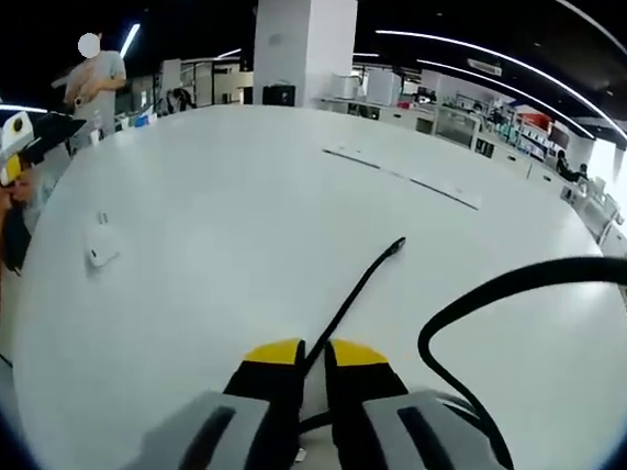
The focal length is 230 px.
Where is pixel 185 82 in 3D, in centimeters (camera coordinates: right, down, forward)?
(-357.4, -426.5, 466.7)

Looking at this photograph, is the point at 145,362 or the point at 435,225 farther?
the point at 435,225

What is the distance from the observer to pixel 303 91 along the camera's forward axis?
248.7cm

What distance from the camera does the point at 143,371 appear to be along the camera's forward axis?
0.303ft

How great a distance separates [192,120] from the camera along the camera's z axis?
870mm

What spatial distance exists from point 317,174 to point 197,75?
6853 mm

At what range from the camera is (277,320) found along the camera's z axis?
0.139 meters

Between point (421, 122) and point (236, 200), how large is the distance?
2.297 meters

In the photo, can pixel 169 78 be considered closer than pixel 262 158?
No

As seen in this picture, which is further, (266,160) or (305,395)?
(266,160)

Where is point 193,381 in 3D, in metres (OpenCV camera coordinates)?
(-0.067, 0.081, 0.097)

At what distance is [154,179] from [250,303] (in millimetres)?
320

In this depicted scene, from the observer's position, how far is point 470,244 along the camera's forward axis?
0.700 feet

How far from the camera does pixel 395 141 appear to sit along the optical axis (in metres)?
0.567

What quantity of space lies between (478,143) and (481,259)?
7.117 feet

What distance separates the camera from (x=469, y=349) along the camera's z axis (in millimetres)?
117

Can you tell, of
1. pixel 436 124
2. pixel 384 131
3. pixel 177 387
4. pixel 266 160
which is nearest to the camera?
pixel 177 387

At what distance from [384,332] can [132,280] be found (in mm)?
201

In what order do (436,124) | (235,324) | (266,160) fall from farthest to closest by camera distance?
1. (436,124)
2. (266,160)
3. (235,324)

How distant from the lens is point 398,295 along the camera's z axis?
15.8 centimetres

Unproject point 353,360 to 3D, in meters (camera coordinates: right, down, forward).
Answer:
(0.016, 0.052, 0.085)

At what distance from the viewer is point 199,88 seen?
4.870m

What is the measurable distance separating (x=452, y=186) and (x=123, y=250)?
1.560 feet
